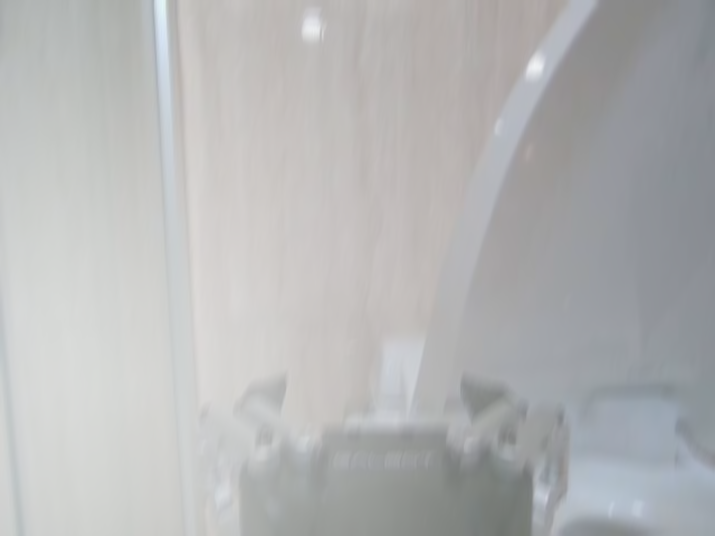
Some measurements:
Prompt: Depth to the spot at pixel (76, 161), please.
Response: 670 millimetres

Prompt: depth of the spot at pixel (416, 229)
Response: 787 millimetres

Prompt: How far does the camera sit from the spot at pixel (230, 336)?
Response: 775 millimetres

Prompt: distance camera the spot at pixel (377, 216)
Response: 778 millimetres

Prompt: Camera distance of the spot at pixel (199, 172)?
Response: 754 millimetres

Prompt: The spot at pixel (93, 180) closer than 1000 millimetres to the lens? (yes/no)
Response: yes

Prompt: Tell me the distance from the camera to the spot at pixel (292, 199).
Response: 765 millimetres

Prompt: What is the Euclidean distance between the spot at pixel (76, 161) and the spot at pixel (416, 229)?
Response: 663 millimetres

